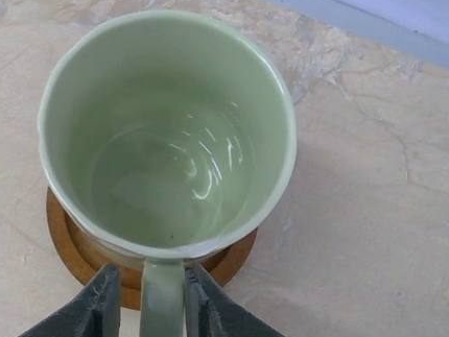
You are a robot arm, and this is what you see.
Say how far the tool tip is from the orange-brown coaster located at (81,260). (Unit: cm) 8.4 cm
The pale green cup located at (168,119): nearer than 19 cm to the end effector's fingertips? yes
